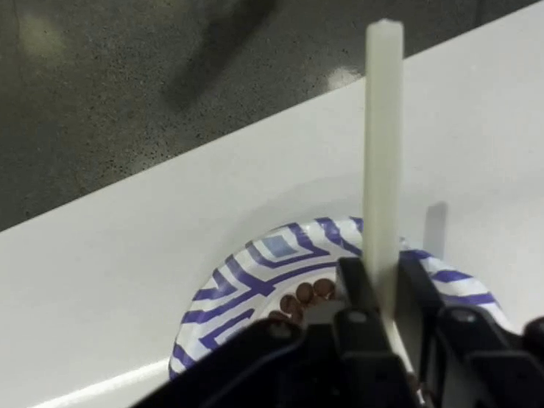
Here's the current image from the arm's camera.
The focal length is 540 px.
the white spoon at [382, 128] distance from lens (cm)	15.5
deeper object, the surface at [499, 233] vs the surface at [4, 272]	surface at [4, 272]
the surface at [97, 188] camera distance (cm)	122.0
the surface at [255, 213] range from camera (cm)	26.0
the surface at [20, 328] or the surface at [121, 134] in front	surface at [20, 328]
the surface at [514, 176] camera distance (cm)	23.5
